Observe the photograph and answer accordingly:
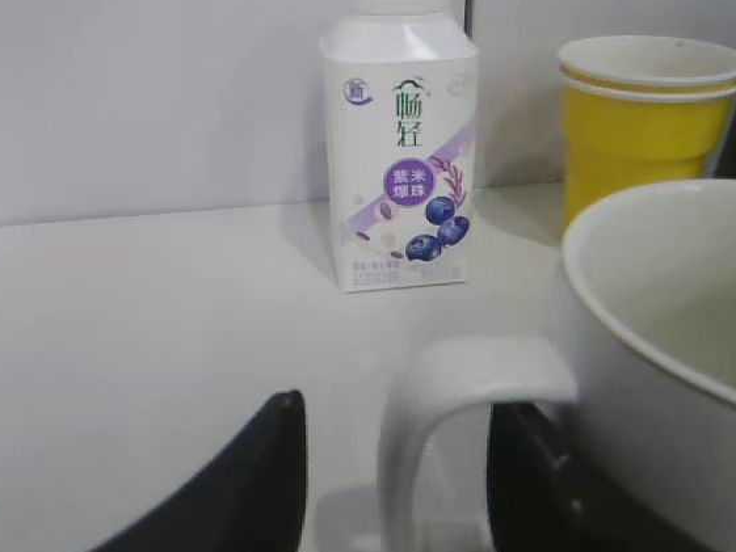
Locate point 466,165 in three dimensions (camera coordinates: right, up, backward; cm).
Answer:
(3.7, 4.2, -24.4)

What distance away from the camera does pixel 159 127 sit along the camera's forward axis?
1.026 ft

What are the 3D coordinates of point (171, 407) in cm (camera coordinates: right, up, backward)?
(-6.2, -4.2, -20.7)

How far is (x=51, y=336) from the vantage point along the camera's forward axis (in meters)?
0.241

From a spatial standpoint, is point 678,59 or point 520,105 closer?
point 678,59

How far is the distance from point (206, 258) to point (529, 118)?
0.185 m

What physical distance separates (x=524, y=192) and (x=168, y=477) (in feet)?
0.794

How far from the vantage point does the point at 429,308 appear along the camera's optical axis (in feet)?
0.831

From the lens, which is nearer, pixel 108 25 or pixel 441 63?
pixel 441 63

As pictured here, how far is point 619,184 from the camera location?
0.850ft

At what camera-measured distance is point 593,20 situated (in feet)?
1.065

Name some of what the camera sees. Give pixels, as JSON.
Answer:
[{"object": "white handle", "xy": [402, 460]}]

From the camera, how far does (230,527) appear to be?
0.076 metres

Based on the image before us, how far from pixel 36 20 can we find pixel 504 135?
0.229 meters

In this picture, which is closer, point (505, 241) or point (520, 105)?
point (505, 241)

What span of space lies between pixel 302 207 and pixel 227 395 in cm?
14.4

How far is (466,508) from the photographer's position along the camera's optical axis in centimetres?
17.2

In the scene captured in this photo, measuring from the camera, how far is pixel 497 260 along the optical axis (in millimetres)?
286
